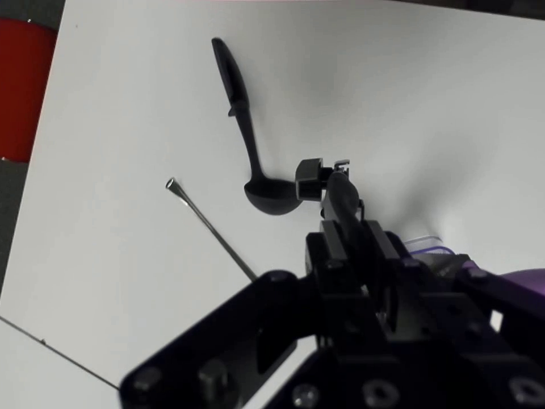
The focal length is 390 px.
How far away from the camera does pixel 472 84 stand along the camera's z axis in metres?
0.518

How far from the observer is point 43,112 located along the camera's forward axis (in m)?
0.791

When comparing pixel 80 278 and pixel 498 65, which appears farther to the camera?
pixel 80 278

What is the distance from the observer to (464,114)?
521mm

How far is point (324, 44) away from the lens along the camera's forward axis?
585mm

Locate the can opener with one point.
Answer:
(343, 196)

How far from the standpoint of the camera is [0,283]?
2.081 metres

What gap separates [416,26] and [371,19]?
0.065 m

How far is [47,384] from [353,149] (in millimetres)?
767

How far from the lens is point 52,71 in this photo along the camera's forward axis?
781mm

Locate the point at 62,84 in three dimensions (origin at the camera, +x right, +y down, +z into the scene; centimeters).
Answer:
(-41.5, -23.6, 77.3)

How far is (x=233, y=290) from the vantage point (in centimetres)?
64.3

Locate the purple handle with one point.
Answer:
[535, 281]

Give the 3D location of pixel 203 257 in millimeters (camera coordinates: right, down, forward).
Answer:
(-117, 90, 661)

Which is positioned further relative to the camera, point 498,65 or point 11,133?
point 11,133

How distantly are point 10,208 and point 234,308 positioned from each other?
2.365 m

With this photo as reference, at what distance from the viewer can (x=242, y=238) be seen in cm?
63.5

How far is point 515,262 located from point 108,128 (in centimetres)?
69.8

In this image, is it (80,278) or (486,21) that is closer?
(486,21)
